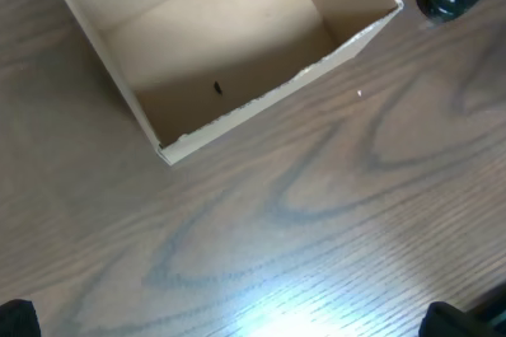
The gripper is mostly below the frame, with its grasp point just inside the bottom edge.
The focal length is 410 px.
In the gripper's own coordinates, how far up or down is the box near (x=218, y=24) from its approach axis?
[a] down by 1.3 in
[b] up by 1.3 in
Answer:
b
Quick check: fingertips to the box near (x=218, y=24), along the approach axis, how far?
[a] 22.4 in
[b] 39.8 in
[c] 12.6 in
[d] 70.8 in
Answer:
c
